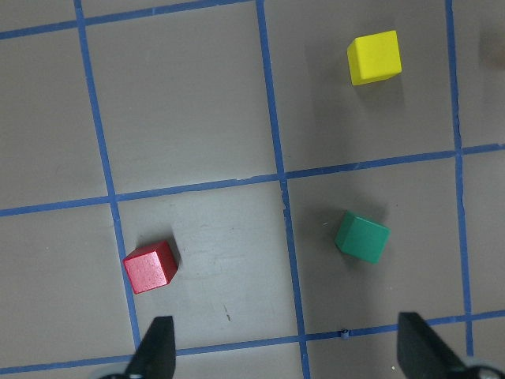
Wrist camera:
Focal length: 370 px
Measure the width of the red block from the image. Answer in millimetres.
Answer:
About 62 mm
